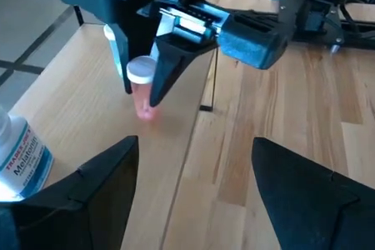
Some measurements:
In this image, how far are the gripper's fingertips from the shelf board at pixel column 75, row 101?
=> About 0.220 m from the shelf board at pixel column 75, row 101.
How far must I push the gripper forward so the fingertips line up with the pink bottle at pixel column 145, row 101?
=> Something like 0.139 m.
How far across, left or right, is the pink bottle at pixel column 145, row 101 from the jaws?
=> I'd say 0.039 m left.
